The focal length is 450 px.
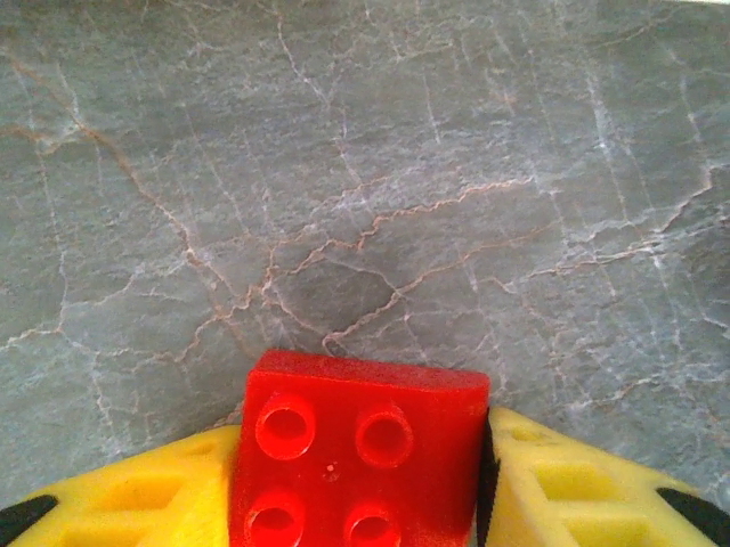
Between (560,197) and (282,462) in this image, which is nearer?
(282,462)

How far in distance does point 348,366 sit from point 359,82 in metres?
0.061

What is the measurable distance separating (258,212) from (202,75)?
0.104ft

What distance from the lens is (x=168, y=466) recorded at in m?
0.072

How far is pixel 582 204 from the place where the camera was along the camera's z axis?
0.100 m

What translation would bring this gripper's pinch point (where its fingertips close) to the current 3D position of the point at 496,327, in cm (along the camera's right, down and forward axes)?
(2.9, -2.3, 0.5)

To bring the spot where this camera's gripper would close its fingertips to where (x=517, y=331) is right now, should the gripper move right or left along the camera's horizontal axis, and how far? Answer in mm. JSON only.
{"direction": "right", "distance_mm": 34}

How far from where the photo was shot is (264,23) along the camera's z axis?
97mm

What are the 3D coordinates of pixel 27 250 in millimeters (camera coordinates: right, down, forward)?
(-70, -5, 94)

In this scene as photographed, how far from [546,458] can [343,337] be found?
0.045 meters

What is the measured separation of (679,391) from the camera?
101 mm

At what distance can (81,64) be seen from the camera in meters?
0.094

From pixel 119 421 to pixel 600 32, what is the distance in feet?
0.446

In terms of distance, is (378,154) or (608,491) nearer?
(608,491)

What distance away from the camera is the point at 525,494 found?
0.201 feet

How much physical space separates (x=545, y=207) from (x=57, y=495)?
0.337ft

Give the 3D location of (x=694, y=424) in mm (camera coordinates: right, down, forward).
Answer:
(76, 34, 101)

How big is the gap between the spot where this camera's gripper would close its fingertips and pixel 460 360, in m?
0.027

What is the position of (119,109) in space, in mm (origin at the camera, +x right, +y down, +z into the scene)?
(-51, -35, 95)

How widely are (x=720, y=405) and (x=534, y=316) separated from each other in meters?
0.048

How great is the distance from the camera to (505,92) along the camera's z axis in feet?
0.325

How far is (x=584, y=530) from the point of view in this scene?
0.057 meters

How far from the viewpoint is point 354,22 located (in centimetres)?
9.8

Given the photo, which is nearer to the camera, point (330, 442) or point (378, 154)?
point (330, 442)
